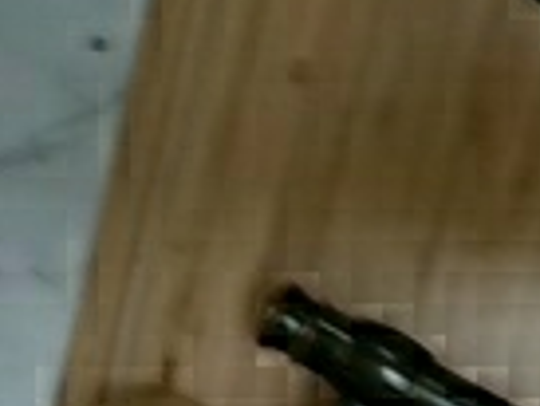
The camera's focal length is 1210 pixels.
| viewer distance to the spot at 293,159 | 0.470 meters |
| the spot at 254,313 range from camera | 0.468 meters |
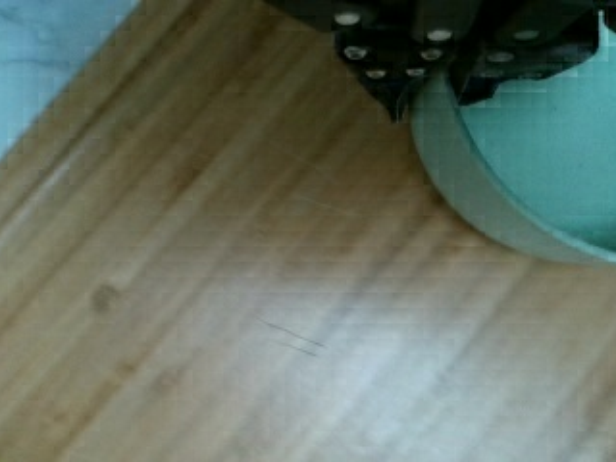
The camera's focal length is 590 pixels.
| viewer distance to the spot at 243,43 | 0.219 meters |
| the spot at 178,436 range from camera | 0.204 meters |
